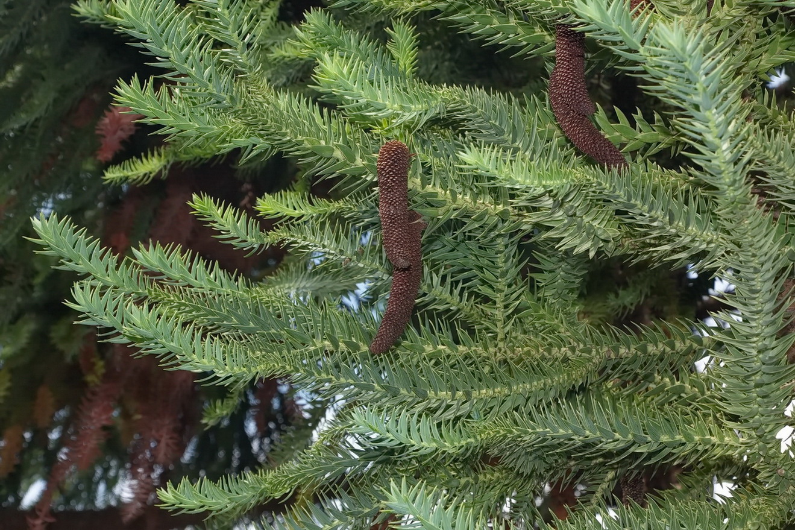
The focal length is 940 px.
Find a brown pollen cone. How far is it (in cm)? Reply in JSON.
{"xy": [398, 242], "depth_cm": 55.8}
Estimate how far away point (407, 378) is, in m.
0.59
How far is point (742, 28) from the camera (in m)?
0.56
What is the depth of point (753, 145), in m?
0.49
